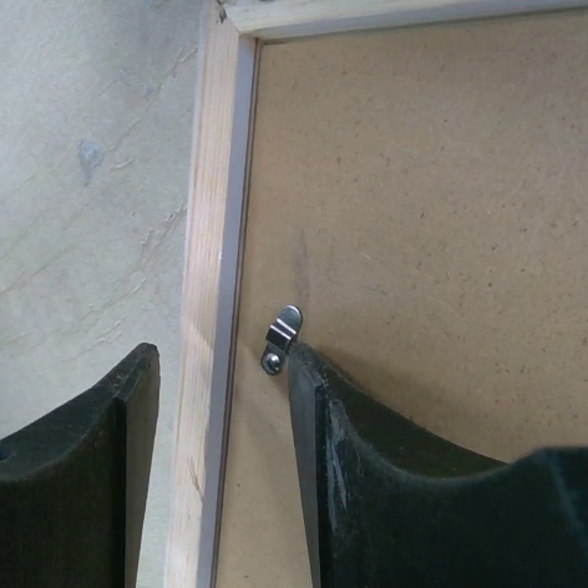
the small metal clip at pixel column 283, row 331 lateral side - Right.
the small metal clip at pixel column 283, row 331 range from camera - 16 cm.
